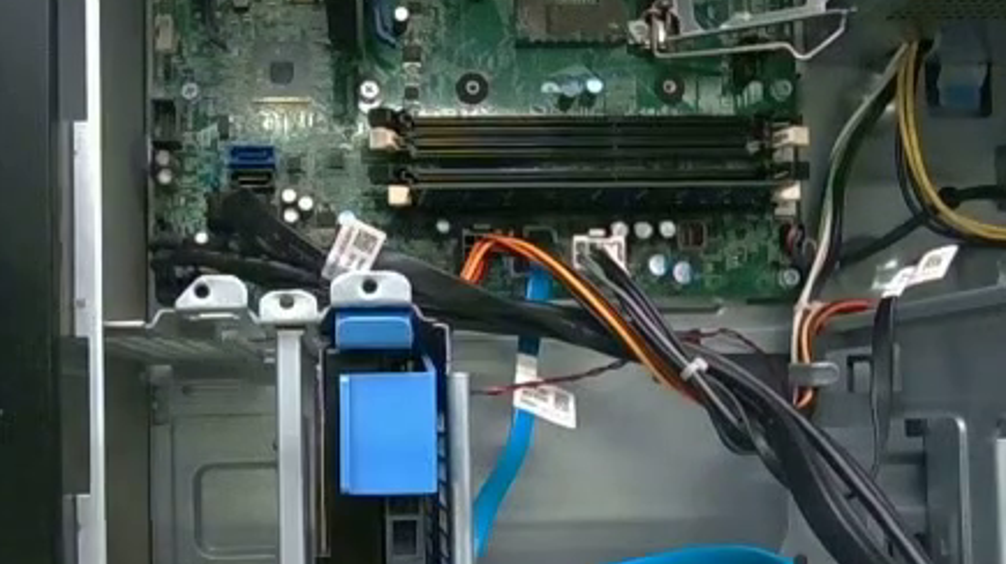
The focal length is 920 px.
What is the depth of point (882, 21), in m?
0.321
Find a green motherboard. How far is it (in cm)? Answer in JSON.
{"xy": [491, 47], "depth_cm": 34.4}
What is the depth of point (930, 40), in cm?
33.7
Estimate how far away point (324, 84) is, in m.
0.341
